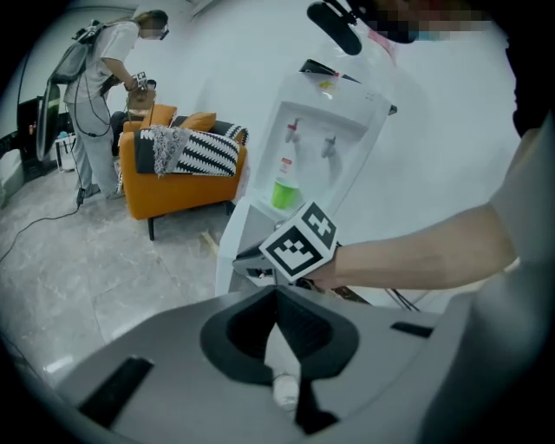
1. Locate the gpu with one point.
No gpu in this image.
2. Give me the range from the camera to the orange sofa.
Around 0.585 m.
